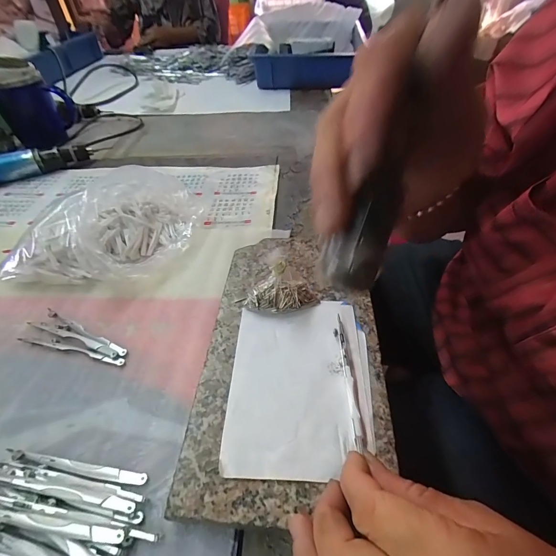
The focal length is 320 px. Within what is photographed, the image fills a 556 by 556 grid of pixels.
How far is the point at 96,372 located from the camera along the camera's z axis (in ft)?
0.89

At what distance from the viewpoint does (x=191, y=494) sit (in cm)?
18.4

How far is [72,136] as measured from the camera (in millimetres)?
642

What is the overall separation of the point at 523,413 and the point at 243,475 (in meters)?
0.26

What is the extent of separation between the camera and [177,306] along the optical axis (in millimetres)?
315

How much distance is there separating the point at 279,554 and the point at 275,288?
0.17m

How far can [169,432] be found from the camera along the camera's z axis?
235 millimetres

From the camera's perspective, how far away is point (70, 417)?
0.817ft

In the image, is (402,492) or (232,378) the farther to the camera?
(232,378)

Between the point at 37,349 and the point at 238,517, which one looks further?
the point at 37,349

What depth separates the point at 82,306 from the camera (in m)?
0.33

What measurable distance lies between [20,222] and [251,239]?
1.082ft

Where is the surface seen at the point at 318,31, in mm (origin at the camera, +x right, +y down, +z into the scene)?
(123, -751, 971)

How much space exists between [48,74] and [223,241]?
945 mm

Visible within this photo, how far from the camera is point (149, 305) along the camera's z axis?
32.1 centimetres

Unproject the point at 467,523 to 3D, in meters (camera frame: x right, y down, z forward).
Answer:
(0.087, 0.112, 0.146)

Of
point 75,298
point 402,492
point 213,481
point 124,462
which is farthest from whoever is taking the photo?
point 75,298

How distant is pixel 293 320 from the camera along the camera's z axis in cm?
26.4

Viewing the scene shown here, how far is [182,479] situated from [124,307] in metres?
0.19

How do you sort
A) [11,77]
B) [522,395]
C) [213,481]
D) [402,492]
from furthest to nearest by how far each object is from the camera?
[11,77] → [522,395] → [213,481] → [402,492]

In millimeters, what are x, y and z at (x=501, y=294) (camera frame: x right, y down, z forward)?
(197, 15, 280)

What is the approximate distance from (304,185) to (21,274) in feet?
1.17
